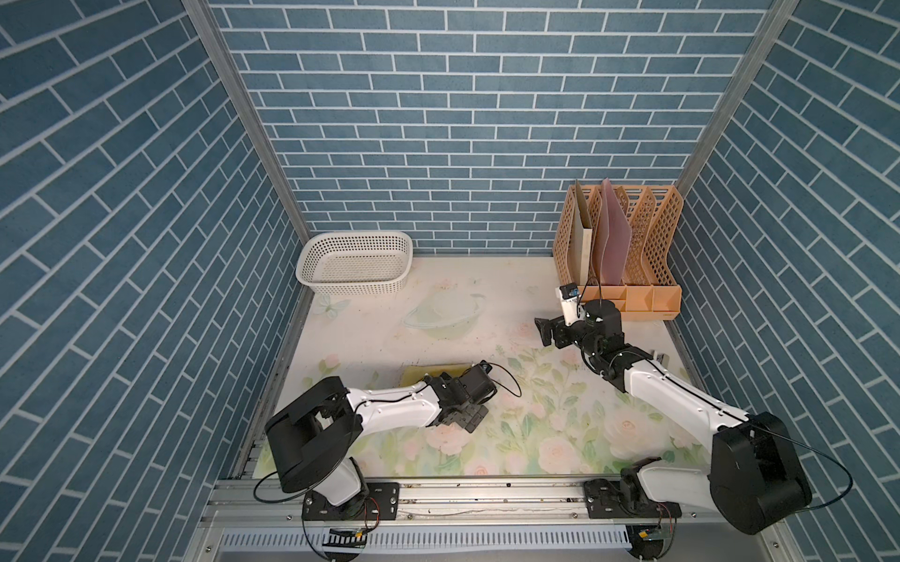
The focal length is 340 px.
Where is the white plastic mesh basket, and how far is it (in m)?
(334, 264), 1.205 m
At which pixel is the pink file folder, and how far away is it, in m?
(612, 232), 0.937 m
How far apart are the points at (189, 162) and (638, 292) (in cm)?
116.9
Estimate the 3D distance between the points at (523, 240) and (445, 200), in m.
0.32
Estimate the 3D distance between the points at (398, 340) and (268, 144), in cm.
64.4
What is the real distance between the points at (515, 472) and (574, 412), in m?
0.21
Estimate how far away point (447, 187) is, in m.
1.05
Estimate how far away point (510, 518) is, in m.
0.74
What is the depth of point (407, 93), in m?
0.85
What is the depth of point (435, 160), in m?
0.99
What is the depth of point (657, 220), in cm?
113.7
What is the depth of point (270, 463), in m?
0.80
